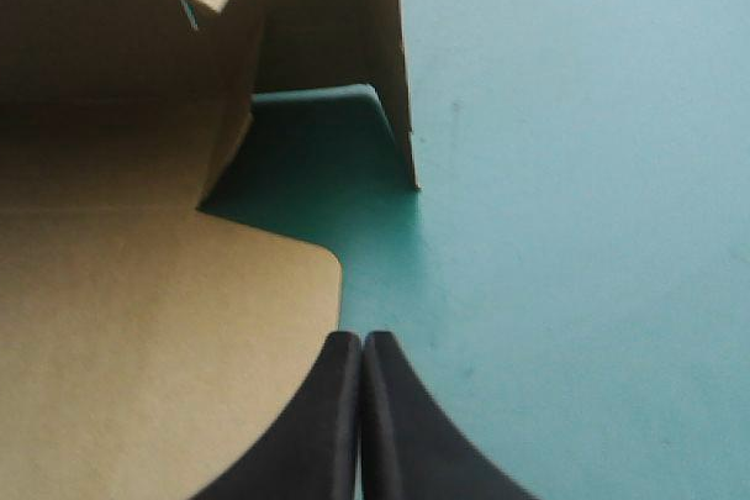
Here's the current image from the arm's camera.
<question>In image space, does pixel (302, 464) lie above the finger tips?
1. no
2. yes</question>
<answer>1.</answer>
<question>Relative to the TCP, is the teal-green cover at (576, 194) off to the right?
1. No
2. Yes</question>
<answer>2.</answer>
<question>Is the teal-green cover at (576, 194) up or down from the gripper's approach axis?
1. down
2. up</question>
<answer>1.</answer>
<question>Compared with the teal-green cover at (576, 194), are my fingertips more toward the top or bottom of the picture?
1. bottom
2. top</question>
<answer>1.</answer>
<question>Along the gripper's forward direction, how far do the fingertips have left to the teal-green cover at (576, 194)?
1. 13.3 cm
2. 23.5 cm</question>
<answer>2.</answer>
